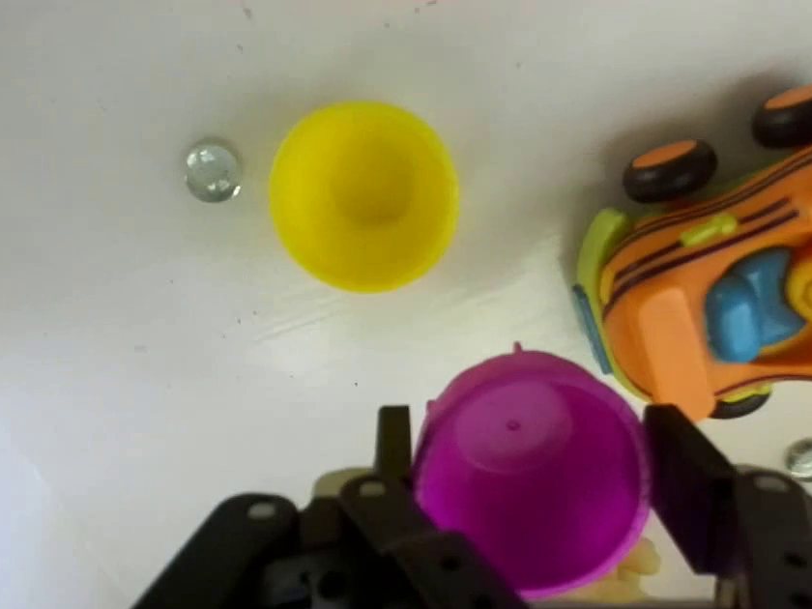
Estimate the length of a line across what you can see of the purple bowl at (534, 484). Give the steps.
Actual size ≈ 6.0 cm
Edge pixels: (444, 389), (630, 546)
Size in pixels = √((630 − 444)² + (546 − 389)²) = 243 px
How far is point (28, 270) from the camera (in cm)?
27.6
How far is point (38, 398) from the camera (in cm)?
30.0
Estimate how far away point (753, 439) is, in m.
0.294
